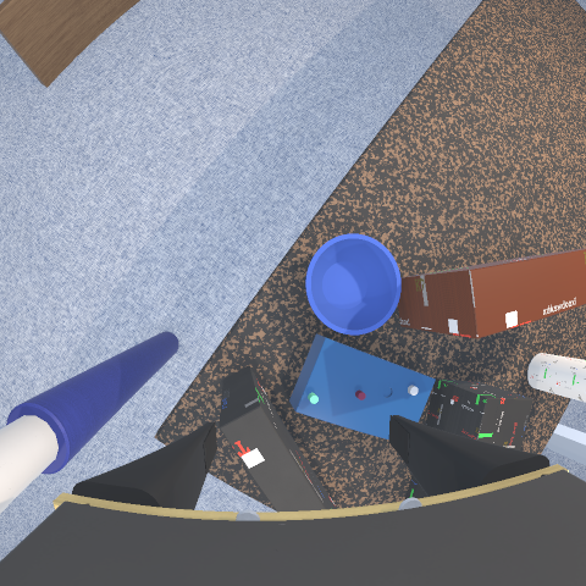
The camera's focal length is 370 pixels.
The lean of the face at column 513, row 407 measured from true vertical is 90 degrees.
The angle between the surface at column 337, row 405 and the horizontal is 0 degrees.
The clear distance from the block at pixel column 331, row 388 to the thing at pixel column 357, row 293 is 9 millimetres.
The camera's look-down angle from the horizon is 80 degrees.
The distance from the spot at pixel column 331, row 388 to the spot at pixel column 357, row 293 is 110 millimetres.
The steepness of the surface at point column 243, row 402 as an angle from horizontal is 90 degrees.
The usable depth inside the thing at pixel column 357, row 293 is 35 millimetres.
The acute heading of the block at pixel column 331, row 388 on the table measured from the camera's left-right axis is 22 degrees.
